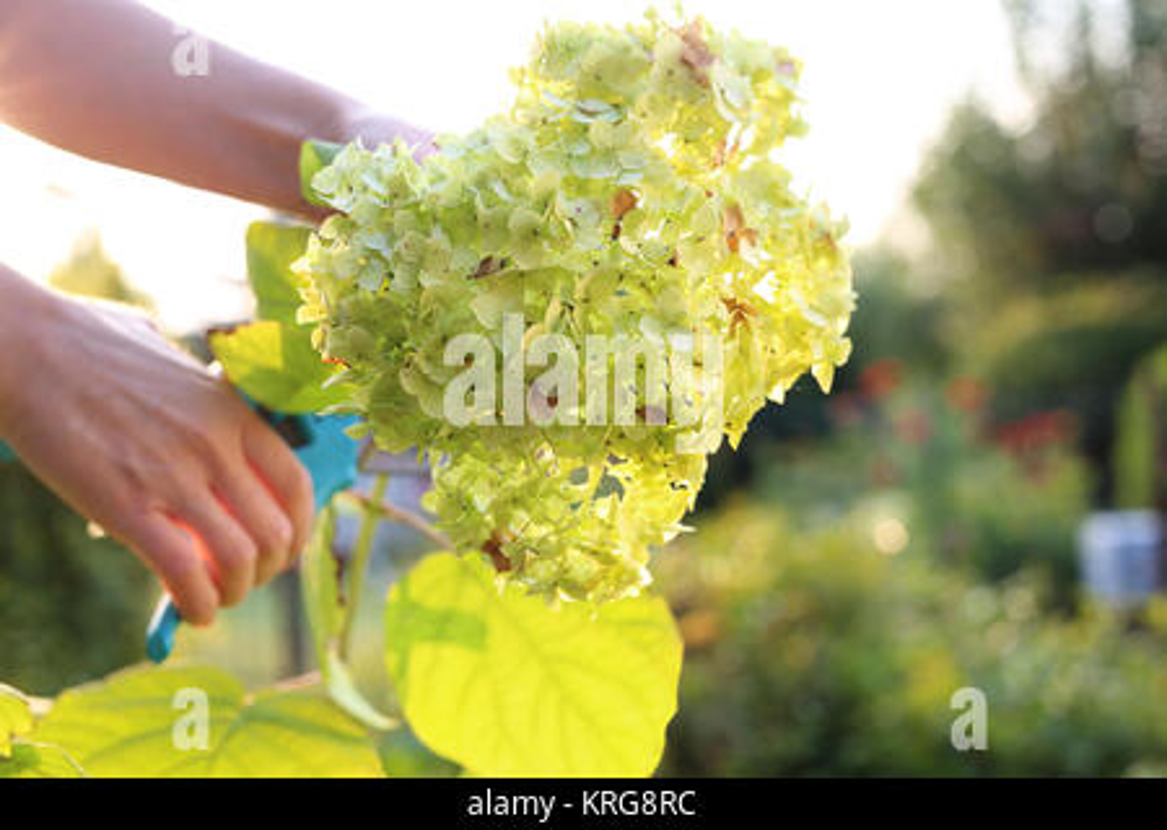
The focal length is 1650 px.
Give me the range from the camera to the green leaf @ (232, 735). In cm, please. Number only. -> 68.6
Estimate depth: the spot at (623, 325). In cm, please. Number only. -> 51.8
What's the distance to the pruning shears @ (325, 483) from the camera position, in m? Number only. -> 0.672
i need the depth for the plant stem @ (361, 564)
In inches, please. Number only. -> 27.7
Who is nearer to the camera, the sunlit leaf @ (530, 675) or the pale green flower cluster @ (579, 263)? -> pale green flower cluster
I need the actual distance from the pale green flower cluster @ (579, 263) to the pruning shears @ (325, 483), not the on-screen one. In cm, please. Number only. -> 20.3
